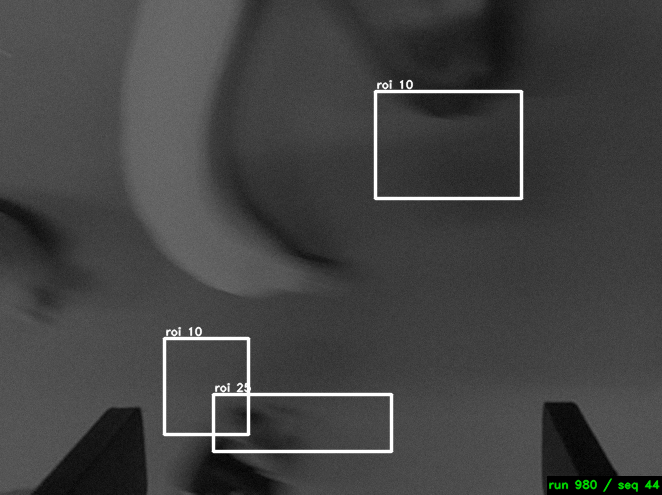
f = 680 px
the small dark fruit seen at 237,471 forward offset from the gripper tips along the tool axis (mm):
206
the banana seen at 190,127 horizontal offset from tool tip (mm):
78 left
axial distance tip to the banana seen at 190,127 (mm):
139
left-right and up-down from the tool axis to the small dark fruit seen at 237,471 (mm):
77 left, 130 down
